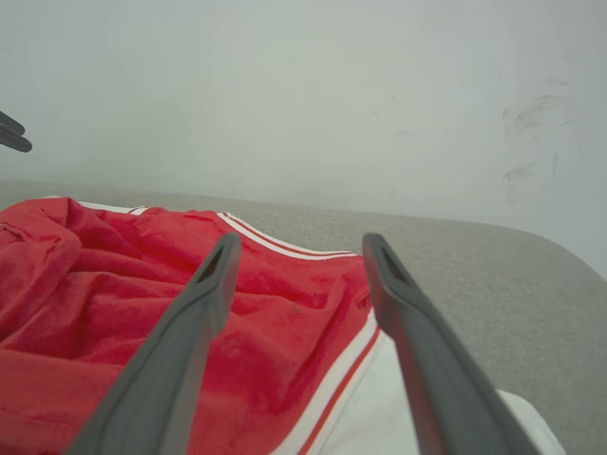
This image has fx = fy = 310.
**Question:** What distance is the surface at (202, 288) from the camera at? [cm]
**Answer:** 8.1 cm.

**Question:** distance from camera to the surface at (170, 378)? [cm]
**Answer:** 6.2 cm.

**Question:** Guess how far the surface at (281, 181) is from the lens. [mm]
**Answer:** 538 mm.

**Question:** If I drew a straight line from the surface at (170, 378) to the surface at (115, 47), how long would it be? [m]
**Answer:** 0.550 m.

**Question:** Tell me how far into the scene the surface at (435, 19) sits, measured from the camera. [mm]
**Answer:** 407 mm.

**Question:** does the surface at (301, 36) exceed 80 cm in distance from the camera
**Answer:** No.

